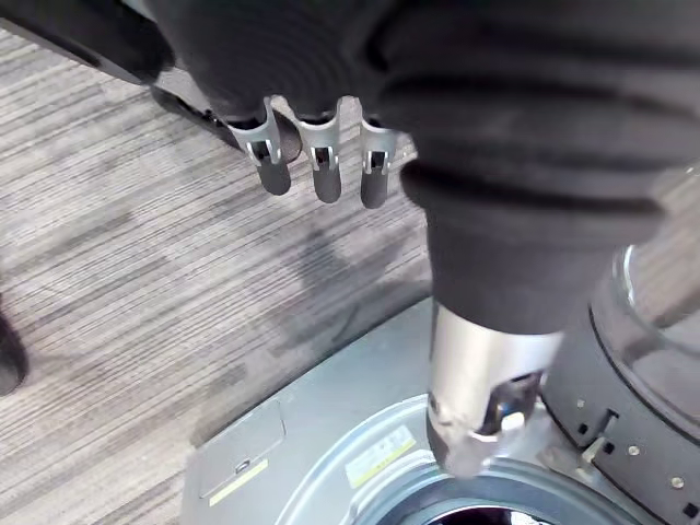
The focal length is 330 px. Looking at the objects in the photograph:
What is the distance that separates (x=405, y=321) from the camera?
1.820ft

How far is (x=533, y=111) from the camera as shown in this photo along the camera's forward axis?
4.0 centimetres

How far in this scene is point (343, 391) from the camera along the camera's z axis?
1.556 feet

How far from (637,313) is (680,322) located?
0.028m

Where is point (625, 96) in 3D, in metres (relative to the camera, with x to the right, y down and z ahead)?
(0.030, -0.020, 0.037)

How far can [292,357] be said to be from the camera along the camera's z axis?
53.7 cm

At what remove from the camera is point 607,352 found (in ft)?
0.920

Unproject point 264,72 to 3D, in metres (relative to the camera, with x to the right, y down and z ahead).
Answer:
(-0.018, -0.038, 0.062)

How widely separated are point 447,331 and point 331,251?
1.489 ft

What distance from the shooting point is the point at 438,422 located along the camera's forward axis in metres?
0.071

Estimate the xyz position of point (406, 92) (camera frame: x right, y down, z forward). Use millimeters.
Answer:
(7, -27, 50)

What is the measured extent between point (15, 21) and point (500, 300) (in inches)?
8.80

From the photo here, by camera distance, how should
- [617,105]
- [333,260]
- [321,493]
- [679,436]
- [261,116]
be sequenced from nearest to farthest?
[617,105], [261,116], [679,436], [321,493], [333,260]

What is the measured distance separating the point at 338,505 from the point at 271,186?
1.122 ft

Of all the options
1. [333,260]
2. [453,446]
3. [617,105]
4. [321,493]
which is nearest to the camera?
[617,105]

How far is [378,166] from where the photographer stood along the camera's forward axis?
0.166 meters

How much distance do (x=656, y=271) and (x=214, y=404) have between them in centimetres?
57.0

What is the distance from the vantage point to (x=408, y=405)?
16.14 inches

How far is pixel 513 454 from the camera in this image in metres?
0.327

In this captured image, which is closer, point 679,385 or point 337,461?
point 679,385

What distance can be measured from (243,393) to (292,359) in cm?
9.3

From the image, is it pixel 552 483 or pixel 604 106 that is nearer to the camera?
pixel 604 106
